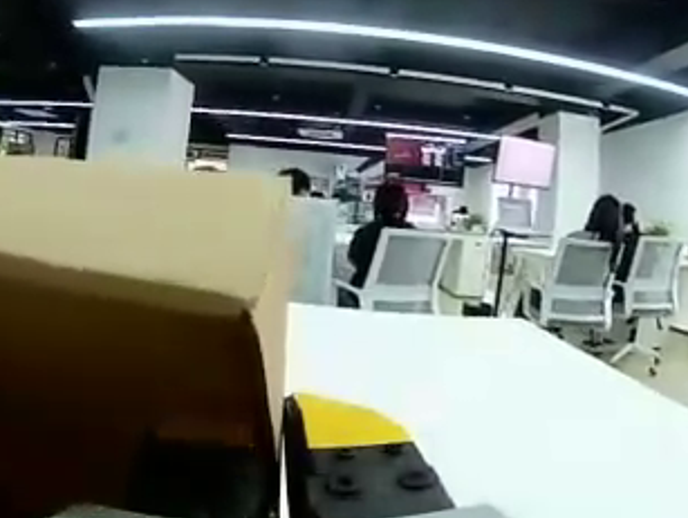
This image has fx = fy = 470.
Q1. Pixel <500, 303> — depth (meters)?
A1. 3.819 meters

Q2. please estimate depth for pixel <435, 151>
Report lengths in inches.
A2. 136.6 inches

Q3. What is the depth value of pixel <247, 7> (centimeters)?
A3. 341.7 centimeters

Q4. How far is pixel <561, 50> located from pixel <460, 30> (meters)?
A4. 1.150 meters

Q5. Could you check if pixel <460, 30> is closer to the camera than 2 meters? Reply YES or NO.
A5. NO

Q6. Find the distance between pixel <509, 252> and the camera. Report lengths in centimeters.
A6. 392.7 centimeters

